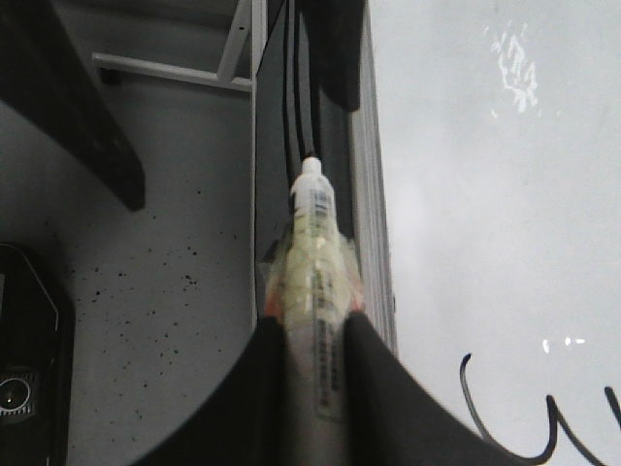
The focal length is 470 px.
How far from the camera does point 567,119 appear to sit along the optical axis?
0.238 metres

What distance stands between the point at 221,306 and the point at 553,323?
891 mm

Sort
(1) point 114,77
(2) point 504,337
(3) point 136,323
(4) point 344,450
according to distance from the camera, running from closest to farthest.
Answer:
1. (4) point 344,450
2. (2) point 504,337
3. (3) point 136,323
4. (1) point 114,77

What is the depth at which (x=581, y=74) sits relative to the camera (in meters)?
0.239

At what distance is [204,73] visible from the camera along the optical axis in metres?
1.113

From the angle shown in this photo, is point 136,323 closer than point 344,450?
No

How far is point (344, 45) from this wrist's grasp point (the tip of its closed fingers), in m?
0.080

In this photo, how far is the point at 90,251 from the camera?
983 millimetres

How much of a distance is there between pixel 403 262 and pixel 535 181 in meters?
0.080

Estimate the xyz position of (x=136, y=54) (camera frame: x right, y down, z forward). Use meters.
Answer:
(-0.420, -0.396, 1.128)

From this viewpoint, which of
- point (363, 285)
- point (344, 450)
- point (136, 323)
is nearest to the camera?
point (344, 450)

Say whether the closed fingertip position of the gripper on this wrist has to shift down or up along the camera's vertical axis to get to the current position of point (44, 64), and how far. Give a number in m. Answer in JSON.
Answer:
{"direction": "up", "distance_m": 0.065}

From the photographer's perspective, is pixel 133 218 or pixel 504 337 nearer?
pixel 504 337

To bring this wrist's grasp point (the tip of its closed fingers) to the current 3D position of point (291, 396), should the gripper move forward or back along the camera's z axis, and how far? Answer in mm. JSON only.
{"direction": "back", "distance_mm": 25}

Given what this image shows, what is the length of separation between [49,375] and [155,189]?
429 mm

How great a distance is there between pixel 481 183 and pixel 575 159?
0.146ft

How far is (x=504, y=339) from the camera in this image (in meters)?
0.232

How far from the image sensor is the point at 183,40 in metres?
1.182

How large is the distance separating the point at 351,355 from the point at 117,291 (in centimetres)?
98.1

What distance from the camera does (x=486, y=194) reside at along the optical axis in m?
0.251

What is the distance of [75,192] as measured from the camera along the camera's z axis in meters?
1.006

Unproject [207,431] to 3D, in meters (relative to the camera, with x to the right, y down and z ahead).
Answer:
(-0.016, 0.030, 0.070)

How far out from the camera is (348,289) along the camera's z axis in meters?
0.121

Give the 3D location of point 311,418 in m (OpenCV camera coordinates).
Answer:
(0.000, 0.035, 0.086)

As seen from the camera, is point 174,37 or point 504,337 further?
point 174,37

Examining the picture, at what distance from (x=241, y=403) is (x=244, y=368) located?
0.012 meters

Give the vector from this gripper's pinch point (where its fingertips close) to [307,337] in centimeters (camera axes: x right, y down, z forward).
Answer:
(-0.2, -0.7, -1.6)
